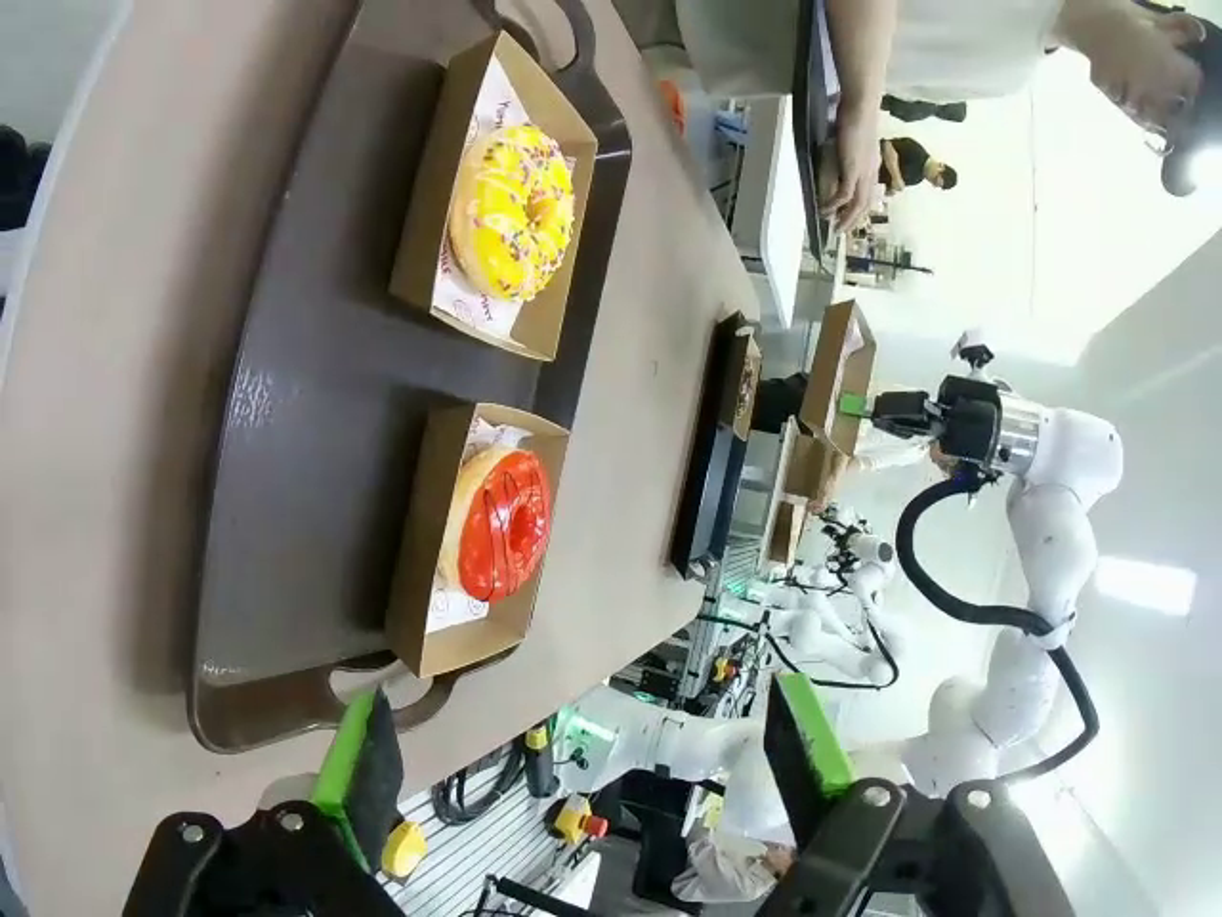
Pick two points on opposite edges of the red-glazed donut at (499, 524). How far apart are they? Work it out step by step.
Actual span ~ 9.0 cm
Opposite edges: (482, 598), (515, 449)
Span in the image = sqrt((515 - 482)**2 + (598 - 449)**2) = 153 px
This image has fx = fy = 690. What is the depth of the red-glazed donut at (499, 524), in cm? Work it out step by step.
Depth = focal length * actual span / span in the image = 690 * 9.0 / 153 = 40.6 cm
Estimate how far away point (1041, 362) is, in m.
3.597
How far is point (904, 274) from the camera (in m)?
3.941
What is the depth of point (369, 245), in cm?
29.7
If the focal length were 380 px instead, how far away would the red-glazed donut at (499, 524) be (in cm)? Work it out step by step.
Depth = focal length * actual span / span in the image = 380 * 9.0 / 153 = 22.4 cm
